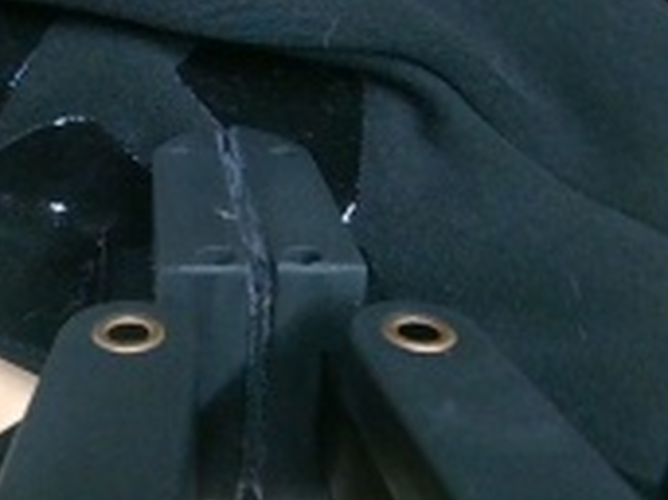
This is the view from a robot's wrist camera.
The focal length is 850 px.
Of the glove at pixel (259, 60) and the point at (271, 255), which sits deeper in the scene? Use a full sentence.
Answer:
Between the glove at pixel (259, 60) and the point at (271, 255), the object deeper in the scene is the glove at pixel (259, 60).
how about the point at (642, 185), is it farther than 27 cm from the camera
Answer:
No
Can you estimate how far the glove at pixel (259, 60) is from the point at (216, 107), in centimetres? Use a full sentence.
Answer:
The vector from the point at (216, 107) to the glove at pixel (259, 60) has a length of 1 cm.
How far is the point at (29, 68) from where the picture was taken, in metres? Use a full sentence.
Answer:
The z-distance from the camera to the point at (29, 68) is 0.10 m.
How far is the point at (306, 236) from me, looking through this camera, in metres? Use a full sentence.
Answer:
The point at (306, 236) sits 0.09 m from the camera.
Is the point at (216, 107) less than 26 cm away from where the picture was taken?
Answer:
Yes
